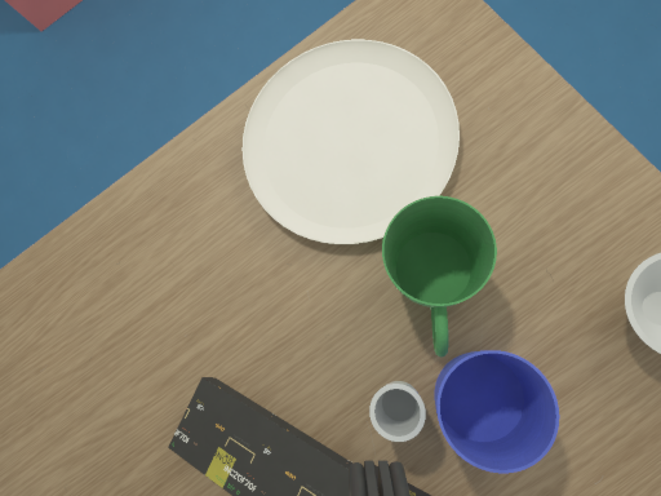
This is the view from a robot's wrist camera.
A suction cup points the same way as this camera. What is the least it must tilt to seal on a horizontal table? 15 degrees
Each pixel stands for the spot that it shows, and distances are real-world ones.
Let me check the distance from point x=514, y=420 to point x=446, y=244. 17cm
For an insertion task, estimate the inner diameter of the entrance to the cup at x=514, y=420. 8cm
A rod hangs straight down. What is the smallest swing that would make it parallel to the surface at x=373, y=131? 90 degrees
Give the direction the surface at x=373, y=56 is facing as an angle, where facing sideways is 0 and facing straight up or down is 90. 61 degrees
